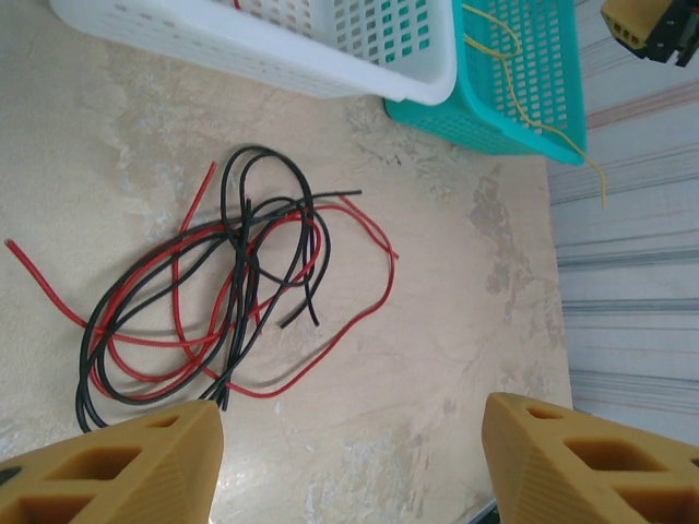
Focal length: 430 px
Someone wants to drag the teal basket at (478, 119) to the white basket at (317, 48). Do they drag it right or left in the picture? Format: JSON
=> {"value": "left"}
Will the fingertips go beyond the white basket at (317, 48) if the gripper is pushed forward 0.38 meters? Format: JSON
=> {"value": true}
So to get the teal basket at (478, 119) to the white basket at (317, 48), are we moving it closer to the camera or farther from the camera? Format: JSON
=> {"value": "closer"}
